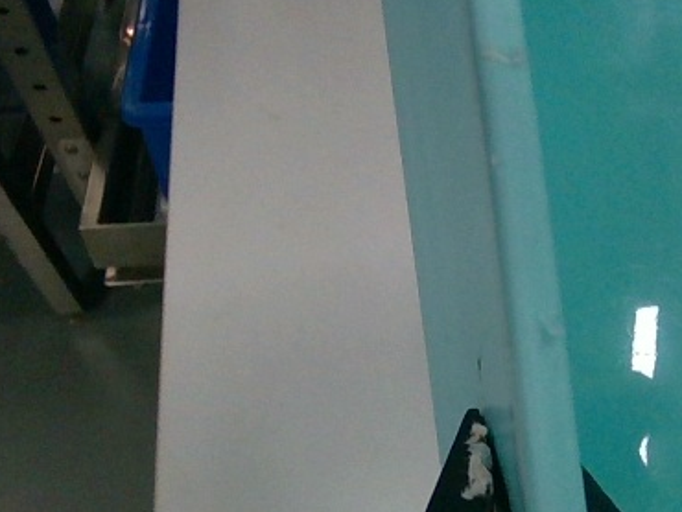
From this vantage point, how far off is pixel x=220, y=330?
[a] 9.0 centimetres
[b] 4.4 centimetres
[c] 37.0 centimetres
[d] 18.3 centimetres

[c] 37.0 centimetres

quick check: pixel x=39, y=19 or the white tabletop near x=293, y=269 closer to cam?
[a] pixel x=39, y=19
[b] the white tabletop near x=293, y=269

[b] the white tabletop near x=293, y=269

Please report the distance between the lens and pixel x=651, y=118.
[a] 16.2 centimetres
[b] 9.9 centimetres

[a] 16.2 centimetres

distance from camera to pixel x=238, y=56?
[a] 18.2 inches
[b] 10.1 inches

[a] 18.2 inches

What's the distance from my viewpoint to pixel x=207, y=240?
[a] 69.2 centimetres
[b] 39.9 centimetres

[b] 39.9 centimetres

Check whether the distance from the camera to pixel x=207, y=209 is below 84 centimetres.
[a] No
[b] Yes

[b] Yes

